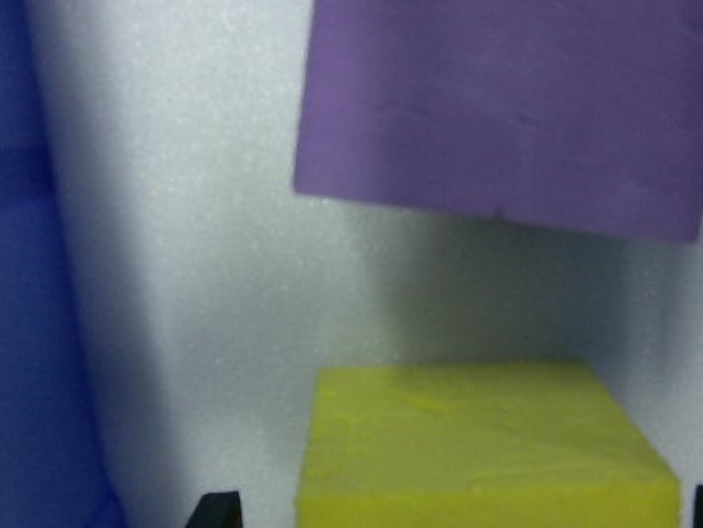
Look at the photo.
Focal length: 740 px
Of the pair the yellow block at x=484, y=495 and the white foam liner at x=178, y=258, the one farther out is the white foam liner.
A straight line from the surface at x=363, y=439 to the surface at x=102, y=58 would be ten centimetres long.
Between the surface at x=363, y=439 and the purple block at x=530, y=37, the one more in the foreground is the purple block at x=530, y=37.
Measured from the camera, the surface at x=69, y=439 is sixteen centimetres away.
